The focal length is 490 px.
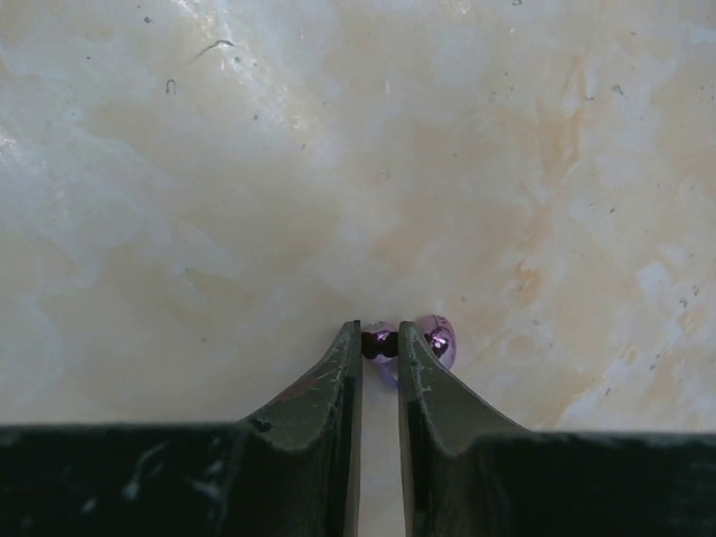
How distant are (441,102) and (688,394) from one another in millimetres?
161

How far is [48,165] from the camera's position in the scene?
0.127 meters

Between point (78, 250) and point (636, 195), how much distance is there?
0.178 metres

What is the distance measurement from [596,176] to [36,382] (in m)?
0.182

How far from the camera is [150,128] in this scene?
0.130 metres

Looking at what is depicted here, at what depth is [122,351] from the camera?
5.51 inches

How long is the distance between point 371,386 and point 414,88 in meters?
0.094

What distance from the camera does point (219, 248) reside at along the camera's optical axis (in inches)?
5.50

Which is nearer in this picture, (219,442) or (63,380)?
(219,442)

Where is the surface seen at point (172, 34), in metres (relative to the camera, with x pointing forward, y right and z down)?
(0.126, -0.047, -0.060)

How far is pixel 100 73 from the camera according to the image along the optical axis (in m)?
0.125

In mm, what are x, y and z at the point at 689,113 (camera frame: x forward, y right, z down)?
(164, 119, -56)

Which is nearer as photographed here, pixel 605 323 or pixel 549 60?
pixel 549 60

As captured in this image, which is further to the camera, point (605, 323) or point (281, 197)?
point (605, 323)

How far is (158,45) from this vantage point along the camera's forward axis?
0.414 feet

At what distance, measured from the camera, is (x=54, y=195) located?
128 mm

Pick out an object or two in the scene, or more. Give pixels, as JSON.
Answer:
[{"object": "loose earbud", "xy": [434, 341]}]

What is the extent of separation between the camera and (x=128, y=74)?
12.6 cm
